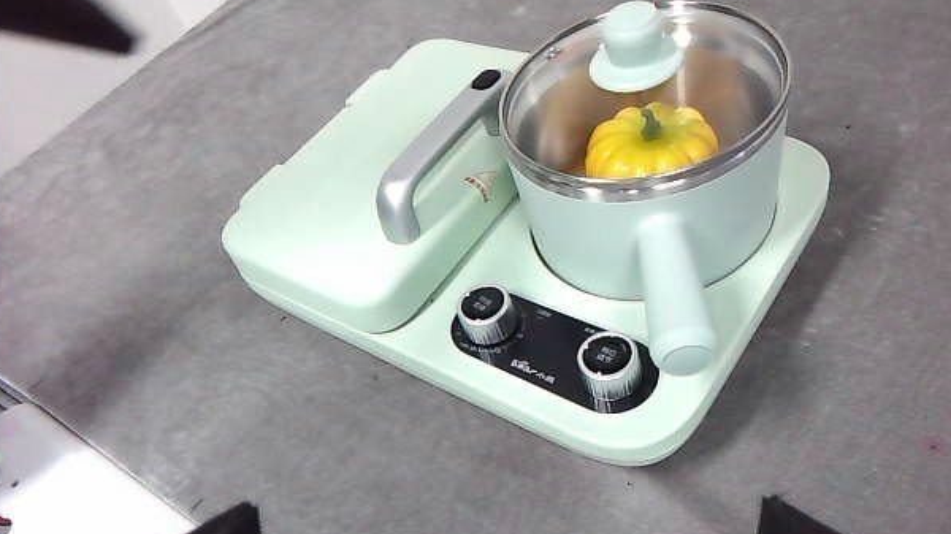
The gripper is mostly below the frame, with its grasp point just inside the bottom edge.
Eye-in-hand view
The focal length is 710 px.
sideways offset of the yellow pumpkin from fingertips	3.3 inches right
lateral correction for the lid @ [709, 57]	right
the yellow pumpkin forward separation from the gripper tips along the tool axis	13.3 inches
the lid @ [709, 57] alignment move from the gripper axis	4.5 inches right, 3.2 inches up
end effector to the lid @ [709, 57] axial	13.2 inches
